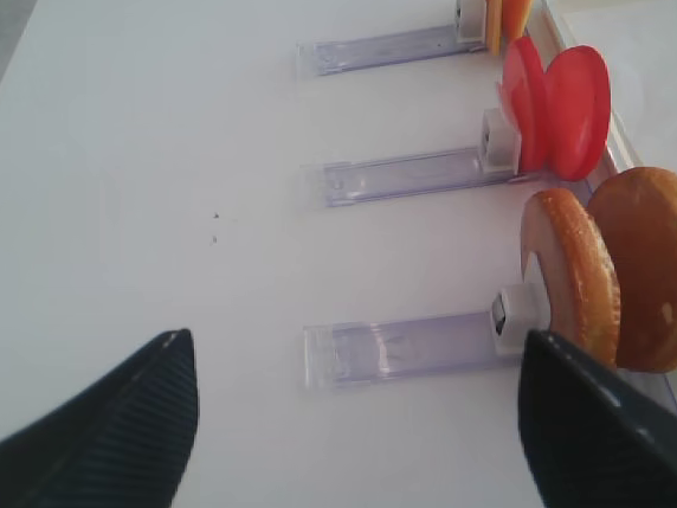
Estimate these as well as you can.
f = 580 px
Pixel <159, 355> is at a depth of 10.4 centimetres.
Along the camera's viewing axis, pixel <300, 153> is 42.7 centimetres out.
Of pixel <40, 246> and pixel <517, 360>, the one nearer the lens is pixel <517, 360>.
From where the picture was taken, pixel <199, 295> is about 37.4 centimetres away.
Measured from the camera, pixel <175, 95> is 48.3 centimetres away.
